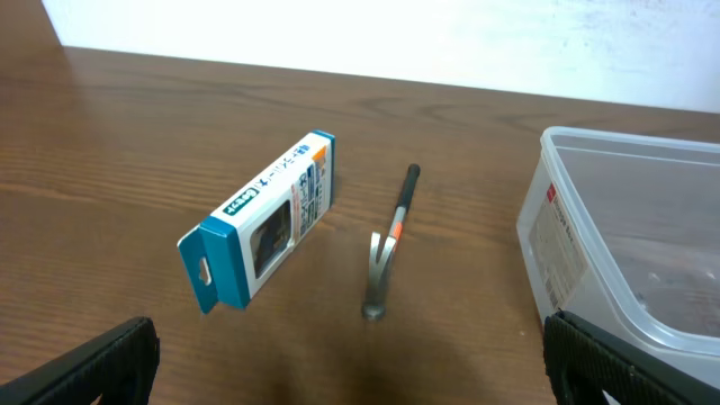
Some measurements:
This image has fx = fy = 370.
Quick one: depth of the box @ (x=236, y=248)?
Maybe 23 centimeters.

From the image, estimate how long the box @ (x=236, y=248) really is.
Somewhere around 14 centimeters.

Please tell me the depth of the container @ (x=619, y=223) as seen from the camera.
Its depth is about 33 centimeters.

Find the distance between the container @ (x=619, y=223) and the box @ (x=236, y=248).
~33 centimeters

